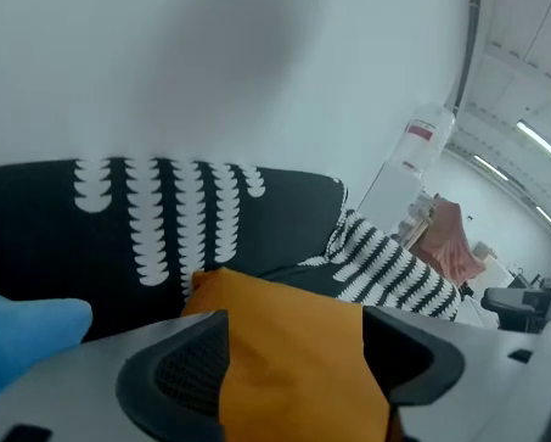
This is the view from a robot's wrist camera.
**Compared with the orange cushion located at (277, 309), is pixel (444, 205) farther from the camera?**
Yep

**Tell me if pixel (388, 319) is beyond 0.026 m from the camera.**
Yep

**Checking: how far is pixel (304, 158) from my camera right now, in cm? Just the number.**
46.4

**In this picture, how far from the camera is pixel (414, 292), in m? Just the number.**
0.535

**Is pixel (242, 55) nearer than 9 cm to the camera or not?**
Nope

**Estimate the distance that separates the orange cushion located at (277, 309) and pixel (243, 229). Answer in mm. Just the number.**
161

